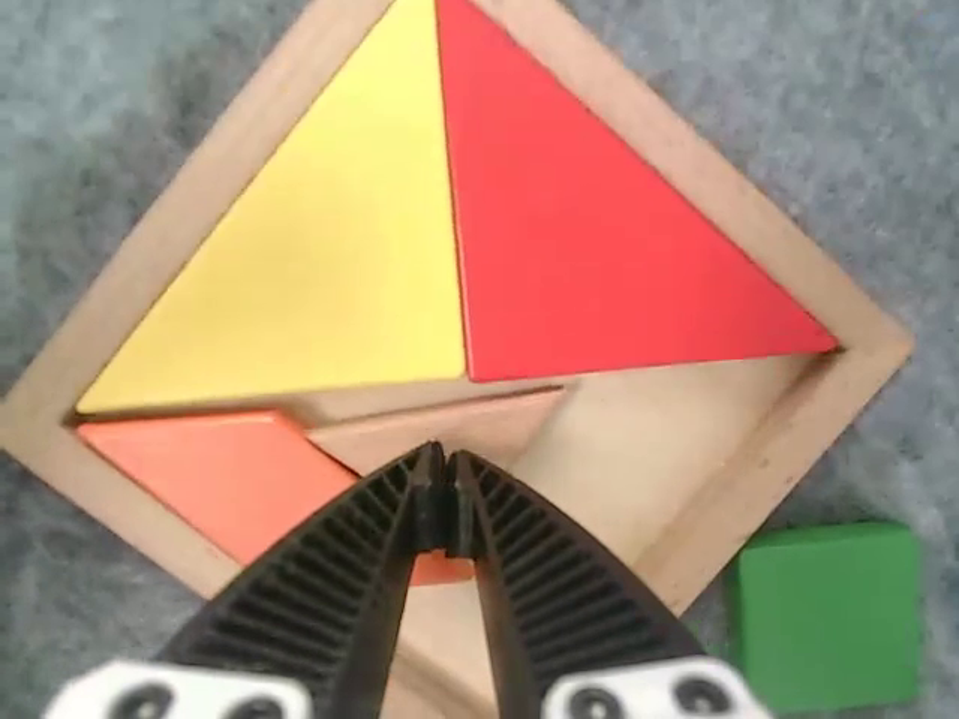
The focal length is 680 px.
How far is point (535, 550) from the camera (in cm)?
9.5
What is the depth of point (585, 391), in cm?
13.5
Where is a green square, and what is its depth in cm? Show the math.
Location: (827, 614)
Endpoints: (732, 625), (919, 610)
Size in pixels = √((919 − 732)² + (625 − 610)²) = 188 px
True size ≈ 3.8 cm
Depth = focal length × true size / size in pixels = 680 × 3.8 / 188 = 13.7 cm
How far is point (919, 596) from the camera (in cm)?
14.5
